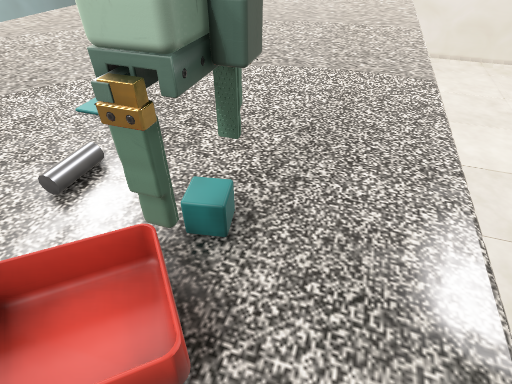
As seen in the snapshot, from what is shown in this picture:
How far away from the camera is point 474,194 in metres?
1.69

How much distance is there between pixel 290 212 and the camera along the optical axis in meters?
0.32

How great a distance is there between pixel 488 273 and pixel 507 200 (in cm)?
177.8

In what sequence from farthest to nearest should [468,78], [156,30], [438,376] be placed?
[468,78]
[438,376]
[156,30]

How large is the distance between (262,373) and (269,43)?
0.77 meters

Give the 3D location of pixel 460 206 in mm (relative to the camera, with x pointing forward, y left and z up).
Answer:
(328, -211, -15)

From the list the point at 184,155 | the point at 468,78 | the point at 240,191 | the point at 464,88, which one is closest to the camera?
the point at 240,191

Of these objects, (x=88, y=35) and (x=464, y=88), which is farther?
(x=464, y=88)

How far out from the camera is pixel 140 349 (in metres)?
0.21

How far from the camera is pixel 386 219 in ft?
1.03

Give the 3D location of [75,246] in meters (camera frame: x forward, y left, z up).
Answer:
(0.232, 0.132, -0.040)

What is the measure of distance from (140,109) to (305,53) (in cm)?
67.5

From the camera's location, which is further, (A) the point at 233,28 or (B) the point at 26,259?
(B) the point at 26,259

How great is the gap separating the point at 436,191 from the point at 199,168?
0.27 m

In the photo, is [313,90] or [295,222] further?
[313,90]

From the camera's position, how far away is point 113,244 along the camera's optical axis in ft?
0.80

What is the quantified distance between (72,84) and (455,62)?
3912 mm

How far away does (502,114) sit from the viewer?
2427 mm

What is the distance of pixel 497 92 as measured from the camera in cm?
275.8

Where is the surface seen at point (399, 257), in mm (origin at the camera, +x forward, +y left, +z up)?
(277, -125, -57)

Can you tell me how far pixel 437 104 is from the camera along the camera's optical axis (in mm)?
522

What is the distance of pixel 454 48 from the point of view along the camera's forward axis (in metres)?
3.39

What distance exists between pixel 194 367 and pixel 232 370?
0.03 meters
